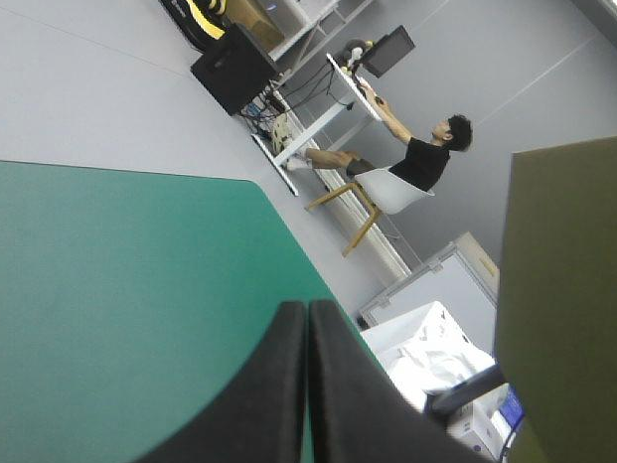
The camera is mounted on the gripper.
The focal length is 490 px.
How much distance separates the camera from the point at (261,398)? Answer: ~7.7 centimetres
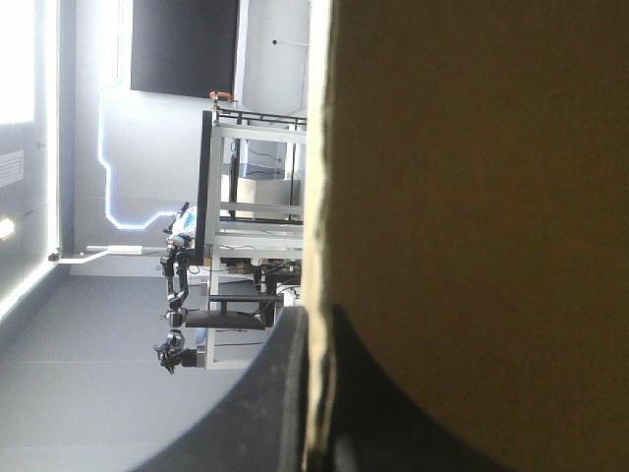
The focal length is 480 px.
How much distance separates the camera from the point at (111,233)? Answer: ~524.5 centimetres
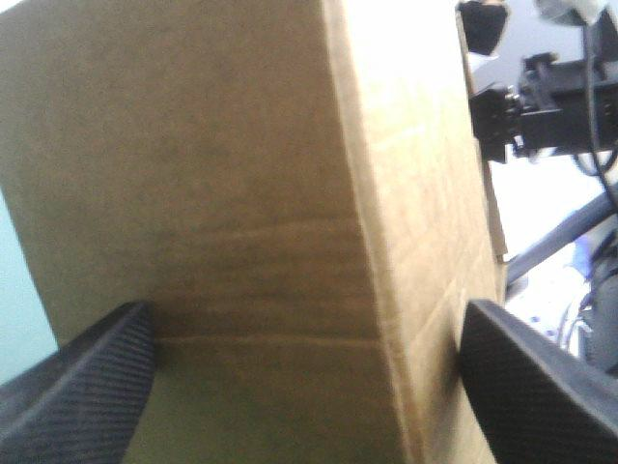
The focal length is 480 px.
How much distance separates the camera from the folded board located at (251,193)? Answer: ~9.6 centimetres
